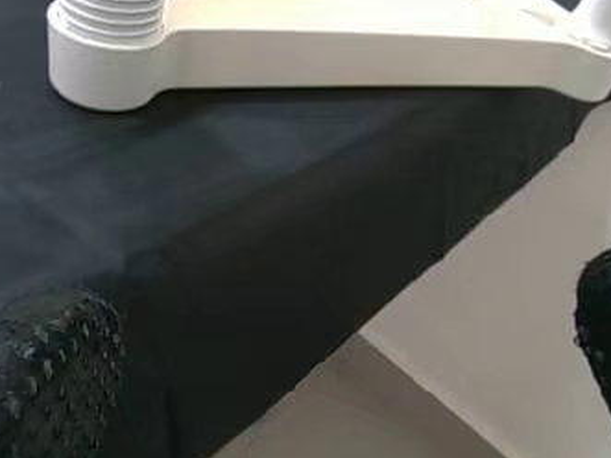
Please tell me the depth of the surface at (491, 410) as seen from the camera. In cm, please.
99.6 cm
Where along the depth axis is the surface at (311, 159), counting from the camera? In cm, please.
37.1 cm
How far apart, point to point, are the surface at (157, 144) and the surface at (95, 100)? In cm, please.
3.7 cm
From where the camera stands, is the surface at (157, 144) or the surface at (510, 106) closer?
the surface at (157, 144)
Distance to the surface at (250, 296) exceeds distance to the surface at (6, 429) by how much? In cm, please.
26.4 cm
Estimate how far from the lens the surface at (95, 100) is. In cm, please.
35.2 cm
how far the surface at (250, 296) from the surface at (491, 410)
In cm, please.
74.9 cm
